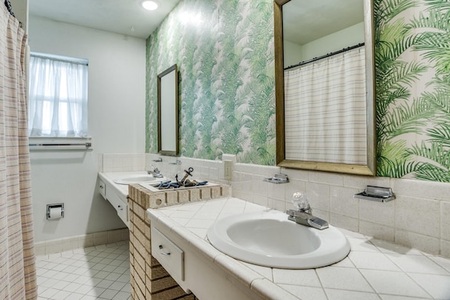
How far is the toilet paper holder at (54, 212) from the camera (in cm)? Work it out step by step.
Opposite edges: (46, 211), (64, 211)
Physical span ≈ 19.2 cm
Apparent span = 64 − 46 = 18 px
Focal length ≈ 250 px
Distance = focal length × physical span ÷ apparent span = 250 × 19.2 ÷ 18 = 266.7 cm
